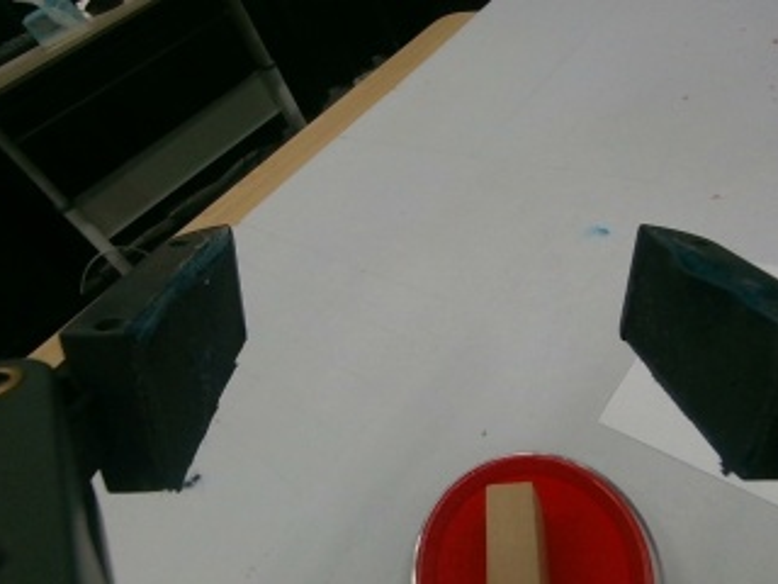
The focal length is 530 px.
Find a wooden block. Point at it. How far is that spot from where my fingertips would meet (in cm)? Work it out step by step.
Where the fingertips would meet: at (429, 269), depth ≈ 10.8 cm
Wooden block: at (514, 536), depth ≈ 15.6 cm
Ahead = object depth - fingertip depth = 15.6 - 10.8 = 4.8 cm
Right of the fingertips ≈ 2.7 cm
Down from the fingertips ≈ 7.7 cm
Total distance = √(ahead² + right² + down²) = √(4.8² + 2.7² + 7.7²) = 9.5 cm
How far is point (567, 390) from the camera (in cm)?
22.4
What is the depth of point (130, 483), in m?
0.075
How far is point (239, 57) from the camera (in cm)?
169.5
